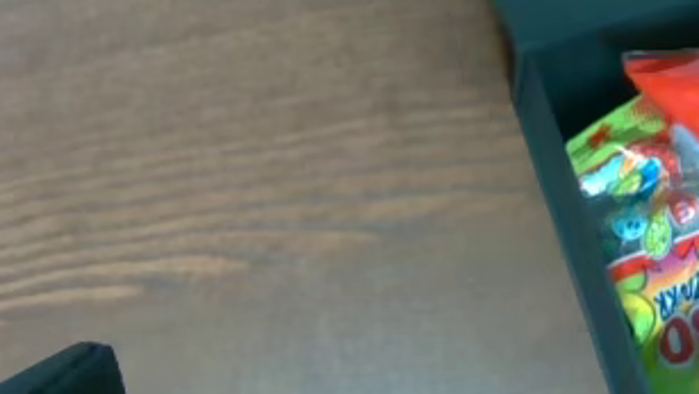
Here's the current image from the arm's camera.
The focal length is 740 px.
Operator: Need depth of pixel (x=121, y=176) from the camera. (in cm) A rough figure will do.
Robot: ~45 cm
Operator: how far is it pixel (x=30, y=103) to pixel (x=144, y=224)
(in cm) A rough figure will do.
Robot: ~11 cm
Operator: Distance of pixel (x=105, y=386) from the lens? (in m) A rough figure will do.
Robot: ~0.10 m
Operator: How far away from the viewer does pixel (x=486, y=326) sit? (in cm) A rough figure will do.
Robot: ~40 cm
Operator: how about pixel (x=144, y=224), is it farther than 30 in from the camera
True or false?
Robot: false
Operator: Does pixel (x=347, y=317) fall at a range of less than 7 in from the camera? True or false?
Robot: false
